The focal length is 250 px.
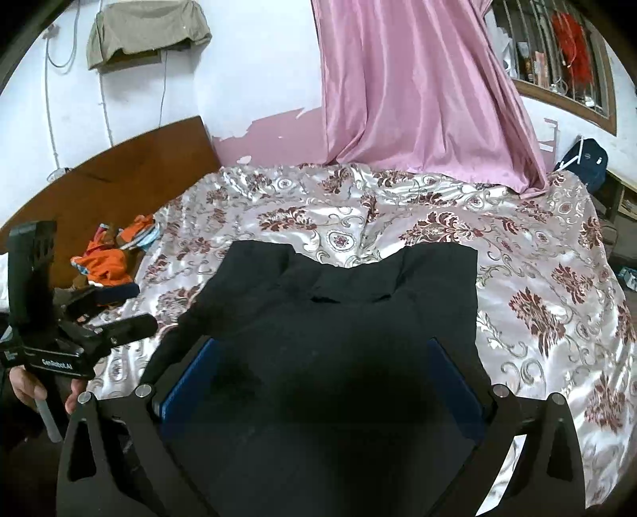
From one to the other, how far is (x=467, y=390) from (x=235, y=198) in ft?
3.843

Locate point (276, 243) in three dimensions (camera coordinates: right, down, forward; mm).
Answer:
(-107, -61, 593)

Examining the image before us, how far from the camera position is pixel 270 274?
48.3cm

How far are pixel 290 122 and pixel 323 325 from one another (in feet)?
4.091

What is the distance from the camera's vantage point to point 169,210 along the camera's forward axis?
1076mm

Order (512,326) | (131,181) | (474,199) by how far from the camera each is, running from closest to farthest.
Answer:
(512,326) → (474,199) → (131,181)

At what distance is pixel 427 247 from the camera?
0.421 m

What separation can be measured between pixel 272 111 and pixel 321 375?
1402 millimetres

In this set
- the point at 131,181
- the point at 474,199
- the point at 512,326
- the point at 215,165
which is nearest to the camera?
the point at 512,326

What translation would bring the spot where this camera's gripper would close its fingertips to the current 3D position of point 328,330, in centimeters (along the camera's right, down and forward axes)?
(1.0, 5.0, 20.3)

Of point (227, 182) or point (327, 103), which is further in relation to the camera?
point (227, 182)

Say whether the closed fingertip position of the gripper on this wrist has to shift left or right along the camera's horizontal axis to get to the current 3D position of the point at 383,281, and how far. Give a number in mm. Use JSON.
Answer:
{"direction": "right", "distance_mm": 111}

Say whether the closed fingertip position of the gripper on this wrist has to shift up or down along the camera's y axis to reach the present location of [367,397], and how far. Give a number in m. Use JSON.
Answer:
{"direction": "down", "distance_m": 0.110}

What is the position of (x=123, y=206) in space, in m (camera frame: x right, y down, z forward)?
(-0.955, -0.296, 0.879)

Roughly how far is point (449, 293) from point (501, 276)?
5.52 inches

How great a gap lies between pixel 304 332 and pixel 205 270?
306 millimetres

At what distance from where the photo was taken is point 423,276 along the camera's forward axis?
0.387m

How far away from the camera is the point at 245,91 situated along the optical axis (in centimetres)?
114.1

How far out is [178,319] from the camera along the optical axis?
1.271 feet

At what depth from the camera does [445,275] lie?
368 millimetres

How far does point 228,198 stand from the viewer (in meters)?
1.108

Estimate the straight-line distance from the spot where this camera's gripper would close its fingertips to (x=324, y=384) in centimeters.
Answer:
17.3

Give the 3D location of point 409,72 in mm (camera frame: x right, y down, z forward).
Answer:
(391, -864, 775)

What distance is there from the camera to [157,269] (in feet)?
2.233

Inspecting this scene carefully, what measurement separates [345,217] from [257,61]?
117.6 centimetres

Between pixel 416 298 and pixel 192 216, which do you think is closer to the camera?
pixel 416 298

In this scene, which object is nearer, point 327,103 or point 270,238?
point 270,238
